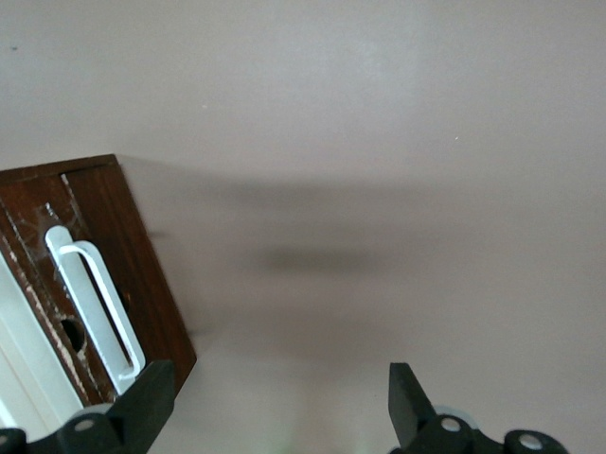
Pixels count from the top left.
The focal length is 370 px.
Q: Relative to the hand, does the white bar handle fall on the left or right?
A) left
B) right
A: A) left
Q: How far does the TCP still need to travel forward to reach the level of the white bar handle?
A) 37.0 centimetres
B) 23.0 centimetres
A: B) 23.0 centimetres
